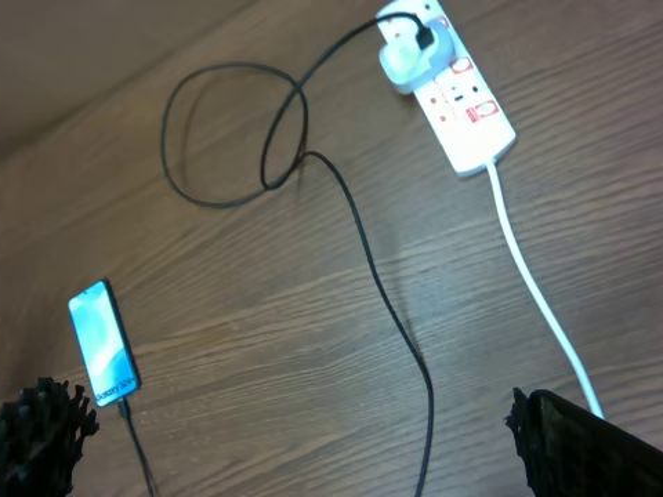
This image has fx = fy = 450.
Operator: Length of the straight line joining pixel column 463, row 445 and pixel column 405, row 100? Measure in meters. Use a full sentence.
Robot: distance from pixel column 463, row 445 to pixel column 405, row 100 is roughly 0.357 meters
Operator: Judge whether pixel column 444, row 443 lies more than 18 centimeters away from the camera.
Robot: Yes
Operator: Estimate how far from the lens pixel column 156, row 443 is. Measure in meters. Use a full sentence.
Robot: From where the picture was taken, pixel column 156, row 443 is about 0.547 meters away.
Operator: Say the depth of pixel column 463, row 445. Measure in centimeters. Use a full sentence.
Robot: The range from the camera to pixel column 463, row 445 is 43.6 centimeters.
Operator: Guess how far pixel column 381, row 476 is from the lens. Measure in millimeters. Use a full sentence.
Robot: Looking through the camera, pixel column 381, row 476 is about 458 millimeters away.
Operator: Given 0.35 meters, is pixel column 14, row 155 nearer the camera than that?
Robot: No
